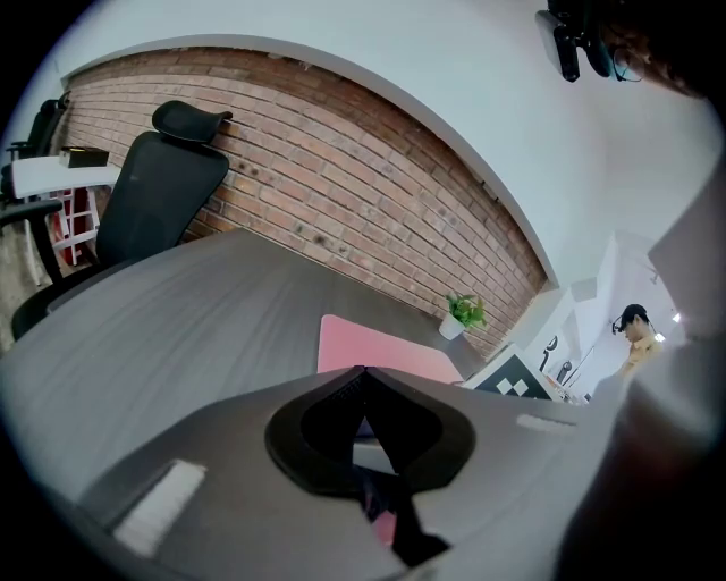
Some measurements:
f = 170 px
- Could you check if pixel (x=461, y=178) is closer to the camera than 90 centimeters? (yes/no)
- Yes
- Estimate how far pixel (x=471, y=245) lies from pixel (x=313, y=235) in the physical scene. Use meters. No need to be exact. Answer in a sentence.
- The direct distance between pixel (x=313, y=235) and pixel (x=471, y=245) works out to 0.73 meters.
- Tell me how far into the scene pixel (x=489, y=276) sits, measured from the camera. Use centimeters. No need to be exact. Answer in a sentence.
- The camera sees pixel (x=489, y=276) at a depth of 85 centimeters.
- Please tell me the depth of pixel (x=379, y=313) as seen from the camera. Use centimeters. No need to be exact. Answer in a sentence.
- From the lens, pixel (x=379, y=313) is about 56 centimeters away.
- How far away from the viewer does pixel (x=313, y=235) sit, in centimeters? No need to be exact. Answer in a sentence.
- From the lens, pixel (x=313, y=235) is about 63 centimeters away.
